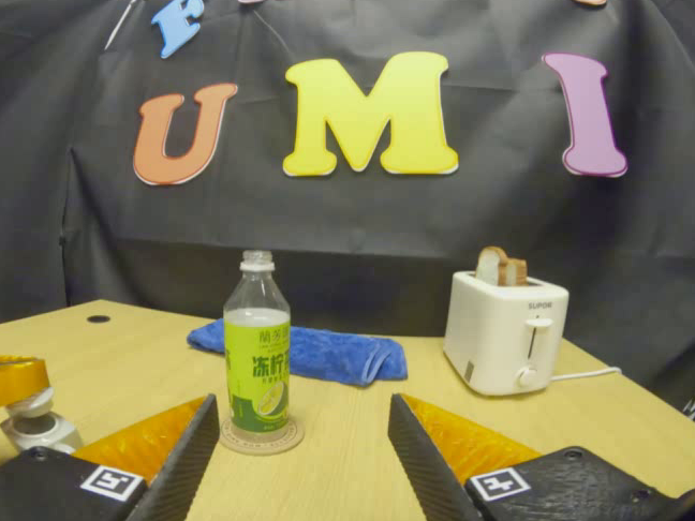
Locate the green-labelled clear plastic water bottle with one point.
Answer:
[256, 354]

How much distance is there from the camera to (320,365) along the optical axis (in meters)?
0.47

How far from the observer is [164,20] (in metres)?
0.76

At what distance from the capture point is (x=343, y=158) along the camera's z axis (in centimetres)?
63.3

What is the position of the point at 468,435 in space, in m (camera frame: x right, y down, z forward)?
(0.045, 0.071, 0.103)

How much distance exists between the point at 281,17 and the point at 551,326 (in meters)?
0.93

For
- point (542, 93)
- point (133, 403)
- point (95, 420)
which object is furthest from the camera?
point (542, 93)

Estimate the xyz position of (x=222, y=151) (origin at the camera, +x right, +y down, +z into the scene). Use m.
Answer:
(-0.272, -0.274, 0.688)

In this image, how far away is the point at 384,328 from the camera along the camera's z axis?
65.6 centimetres

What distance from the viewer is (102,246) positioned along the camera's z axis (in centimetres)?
78.6

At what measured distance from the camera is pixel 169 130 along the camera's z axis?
72.8cm

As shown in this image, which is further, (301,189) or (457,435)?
(301,189)

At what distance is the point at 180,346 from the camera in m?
0.53

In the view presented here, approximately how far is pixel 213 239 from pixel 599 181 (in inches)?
31.28

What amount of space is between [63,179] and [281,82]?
0.77 m

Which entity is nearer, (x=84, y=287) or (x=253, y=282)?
(x=253, y=282)

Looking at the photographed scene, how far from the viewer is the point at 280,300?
0.990 ft

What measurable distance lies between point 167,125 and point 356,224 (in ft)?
1.90
